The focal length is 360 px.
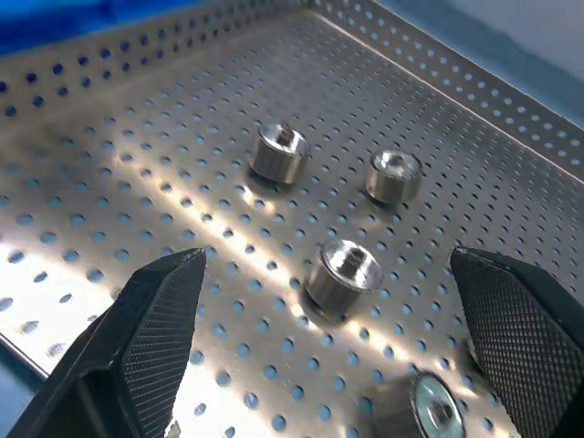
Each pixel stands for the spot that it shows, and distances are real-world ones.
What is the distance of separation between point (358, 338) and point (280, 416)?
0.058m

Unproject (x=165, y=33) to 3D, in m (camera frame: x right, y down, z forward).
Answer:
(-0.088, -0.136, 0.261)

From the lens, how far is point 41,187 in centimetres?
18.7

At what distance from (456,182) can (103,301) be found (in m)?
0.281

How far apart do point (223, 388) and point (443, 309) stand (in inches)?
5.62

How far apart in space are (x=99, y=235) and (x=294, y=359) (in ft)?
0.379

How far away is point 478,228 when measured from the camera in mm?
283

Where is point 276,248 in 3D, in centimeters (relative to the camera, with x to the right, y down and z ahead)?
(-0.6, 1.7, 21.2)

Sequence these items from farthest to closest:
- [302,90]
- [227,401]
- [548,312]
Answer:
[302,90]
[227,401]
[548,312]

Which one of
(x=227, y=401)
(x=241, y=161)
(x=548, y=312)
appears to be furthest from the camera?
(x=241, y=161)

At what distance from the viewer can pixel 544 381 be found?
0.214ft

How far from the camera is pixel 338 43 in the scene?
15.67 inches

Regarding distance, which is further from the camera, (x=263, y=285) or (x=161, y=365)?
(x=263, y=285)

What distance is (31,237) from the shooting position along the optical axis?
0.170 metres

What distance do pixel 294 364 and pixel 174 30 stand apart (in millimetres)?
247

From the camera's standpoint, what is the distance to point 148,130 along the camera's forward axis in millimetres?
235

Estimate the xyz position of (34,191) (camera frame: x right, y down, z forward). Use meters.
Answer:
(-0.130, -0.015, 0.185)

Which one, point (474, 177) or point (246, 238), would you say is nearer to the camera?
point (246, 238)

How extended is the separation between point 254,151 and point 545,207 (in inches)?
11.03

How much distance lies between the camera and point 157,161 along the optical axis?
222 millimetres

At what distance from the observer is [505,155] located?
36.6cm

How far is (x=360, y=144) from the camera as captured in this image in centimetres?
30.1

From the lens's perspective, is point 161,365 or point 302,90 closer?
point 161,365
